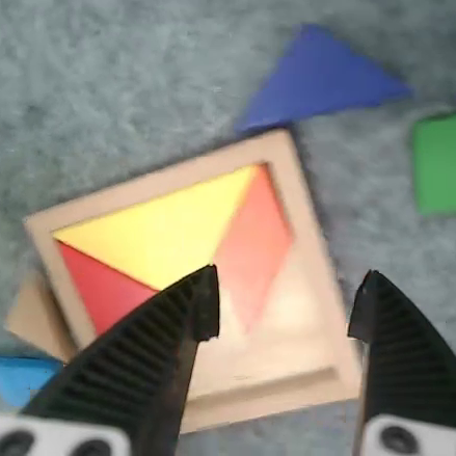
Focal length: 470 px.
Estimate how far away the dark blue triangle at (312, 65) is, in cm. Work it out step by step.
Actual size ~ 3.4 cm
Edge pixels: (304, 25), (323, 113)
Size in pixels = sqrt((323 - 304)**2 + (113 - 25)**2) = 90 px
Depth = focal length * actual size / size in pixels = 470 * 3.4 / 90 = 17.8 cm
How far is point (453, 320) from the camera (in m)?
0.202
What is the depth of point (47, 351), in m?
0.252
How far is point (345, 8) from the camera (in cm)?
18.5
